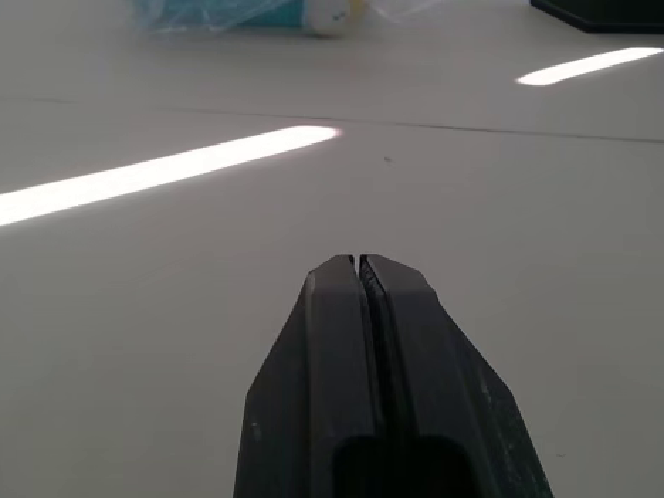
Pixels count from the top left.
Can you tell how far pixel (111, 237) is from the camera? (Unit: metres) 0.19 metres
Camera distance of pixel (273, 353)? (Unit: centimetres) 7 centimetres
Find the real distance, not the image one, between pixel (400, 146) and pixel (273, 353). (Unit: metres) 0.20 metres
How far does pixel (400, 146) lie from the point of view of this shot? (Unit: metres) 0.26 metres
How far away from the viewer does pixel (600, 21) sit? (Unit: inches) 19 inches
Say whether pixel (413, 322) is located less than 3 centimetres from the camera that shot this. no
